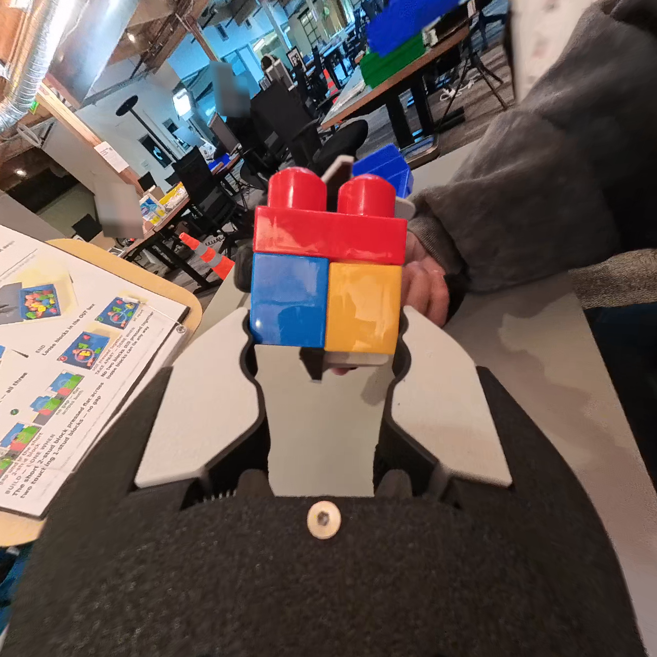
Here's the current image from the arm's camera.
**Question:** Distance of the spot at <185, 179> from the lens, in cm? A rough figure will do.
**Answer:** 255 centimetres or so.

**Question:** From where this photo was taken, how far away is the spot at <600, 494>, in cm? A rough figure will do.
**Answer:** I'd estimate 18 centimetres.

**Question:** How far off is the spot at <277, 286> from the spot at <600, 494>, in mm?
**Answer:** Roughly 247 millimetres.

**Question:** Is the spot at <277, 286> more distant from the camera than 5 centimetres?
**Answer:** Yes

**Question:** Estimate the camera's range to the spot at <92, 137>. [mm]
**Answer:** Looks like 4628 millimetres.

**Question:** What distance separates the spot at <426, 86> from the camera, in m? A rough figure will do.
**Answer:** It's roughly 2.96 metres from the lens.

